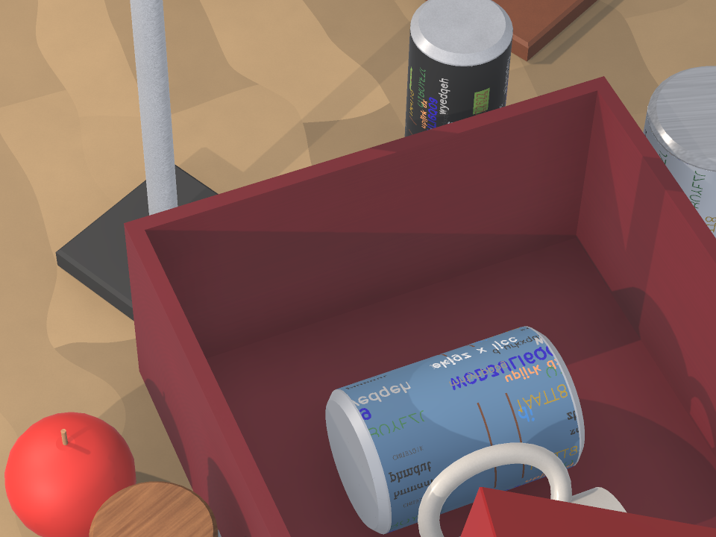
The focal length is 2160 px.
Out of pixel column 128, row 55 and the can near column 451, row 423, the one further from the camera is pixel column 128, row 55.
The depth of pixel column 190, row 296 is one hundred nine centimetres.
The distance from the camera to pixel column 622, row 368 comes out to one hundred fourteen centimetres.
